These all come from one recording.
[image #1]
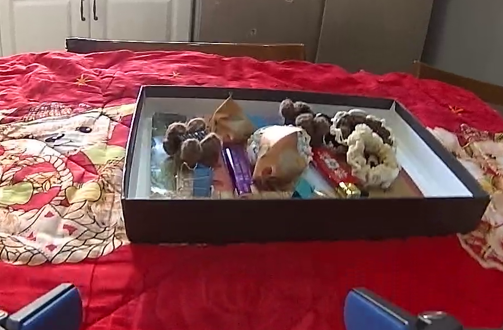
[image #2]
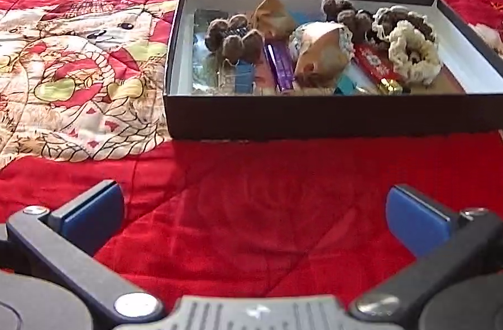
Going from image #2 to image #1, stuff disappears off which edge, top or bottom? bottom
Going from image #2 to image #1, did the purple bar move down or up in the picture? down
